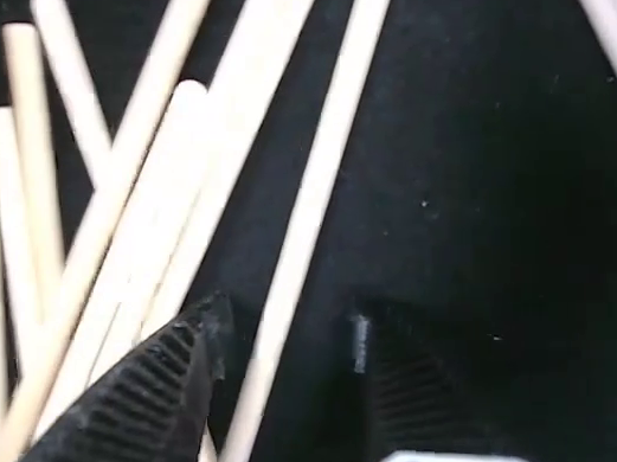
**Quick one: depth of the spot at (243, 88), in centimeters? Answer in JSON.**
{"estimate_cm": 10.4}

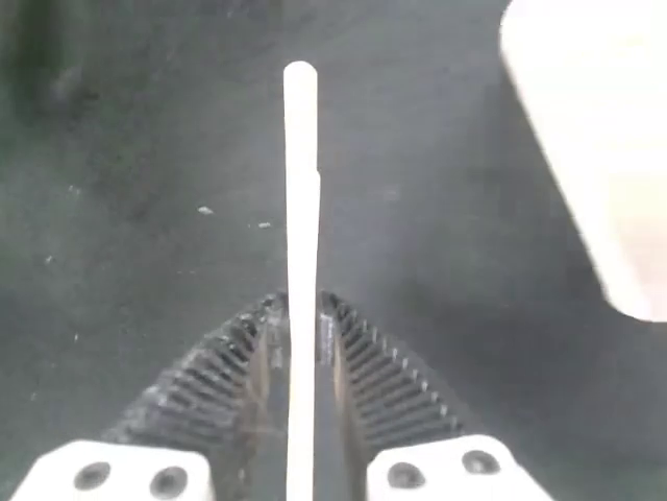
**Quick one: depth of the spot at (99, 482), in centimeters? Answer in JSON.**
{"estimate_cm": 7.4}

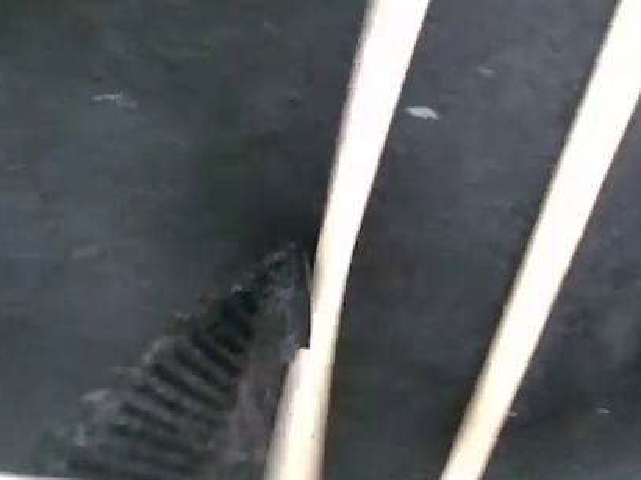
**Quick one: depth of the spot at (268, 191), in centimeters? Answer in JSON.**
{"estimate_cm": 11.9}

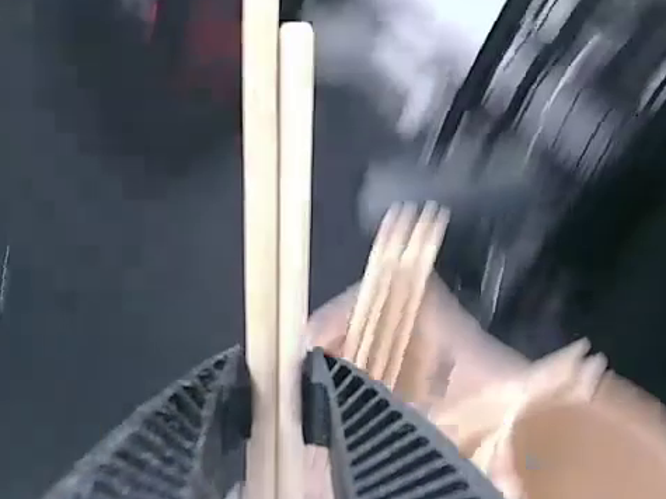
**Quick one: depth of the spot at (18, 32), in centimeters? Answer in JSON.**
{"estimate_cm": 59.6}

